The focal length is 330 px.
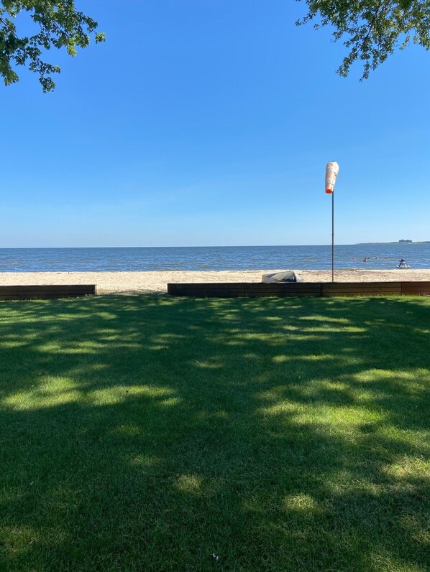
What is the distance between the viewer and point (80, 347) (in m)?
5.02

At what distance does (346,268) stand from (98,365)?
28.3 meters

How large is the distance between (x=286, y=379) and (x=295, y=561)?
2.22 meters

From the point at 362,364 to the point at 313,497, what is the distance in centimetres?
258

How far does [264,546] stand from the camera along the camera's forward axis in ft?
5.52

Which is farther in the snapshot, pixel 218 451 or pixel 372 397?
pixel 372 397

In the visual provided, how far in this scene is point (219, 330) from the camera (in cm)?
603

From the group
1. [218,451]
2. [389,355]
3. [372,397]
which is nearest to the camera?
[218,451]

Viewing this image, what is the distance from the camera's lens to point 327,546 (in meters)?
1.68

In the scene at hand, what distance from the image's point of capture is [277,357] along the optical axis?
4.51m

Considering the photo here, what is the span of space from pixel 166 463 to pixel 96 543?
2.21 ft

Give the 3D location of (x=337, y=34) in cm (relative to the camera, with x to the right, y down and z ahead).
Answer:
(356, -731, 970)

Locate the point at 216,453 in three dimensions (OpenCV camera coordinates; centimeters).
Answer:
(1, 122, 243)

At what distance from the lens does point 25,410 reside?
3.07 metres

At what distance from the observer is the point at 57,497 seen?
1994mm

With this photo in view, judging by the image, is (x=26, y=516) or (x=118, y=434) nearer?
(x=26, y=516)

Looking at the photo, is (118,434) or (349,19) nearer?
(118,434)

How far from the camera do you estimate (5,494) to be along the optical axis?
202 cm

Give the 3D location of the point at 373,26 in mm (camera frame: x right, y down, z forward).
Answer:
(4473, -7344, 9430)

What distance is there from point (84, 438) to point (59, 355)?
229 cm

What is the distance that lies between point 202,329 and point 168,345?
3.60ft

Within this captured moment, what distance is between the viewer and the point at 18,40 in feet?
24.3

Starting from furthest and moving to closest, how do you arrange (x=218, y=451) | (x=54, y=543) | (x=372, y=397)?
(x=372, y=397) → (x=218, y=451) → (x=54, y=543)
